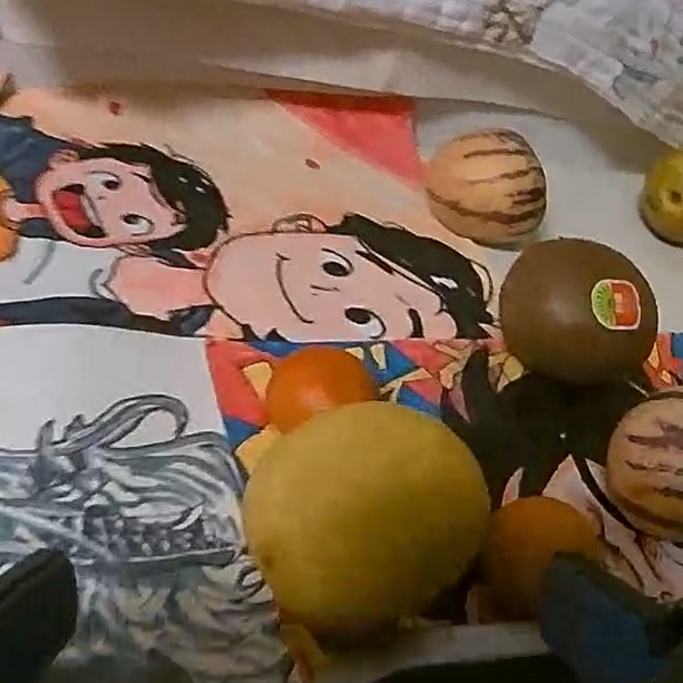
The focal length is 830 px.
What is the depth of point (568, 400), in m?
0.296
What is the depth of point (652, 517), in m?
0.238
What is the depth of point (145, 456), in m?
0.232
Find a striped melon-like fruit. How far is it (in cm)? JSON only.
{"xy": [488, 183], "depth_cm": 34.0}
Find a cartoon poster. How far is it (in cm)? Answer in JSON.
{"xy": [246, 213], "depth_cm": 34.2}
